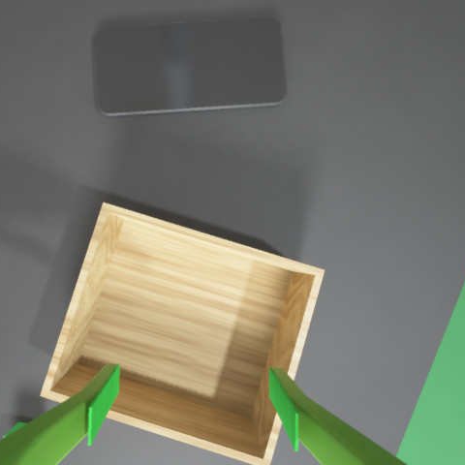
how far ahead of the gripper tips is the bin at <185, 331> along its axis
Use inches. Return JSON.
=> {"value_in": 5}
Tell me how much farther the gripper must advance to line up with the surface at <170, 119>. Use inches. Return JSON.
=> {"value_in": 5}
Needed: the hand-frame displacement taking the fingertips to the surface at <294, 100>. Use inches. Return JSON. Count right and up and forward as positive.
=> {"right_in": 3, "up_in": 7, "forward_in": 5}
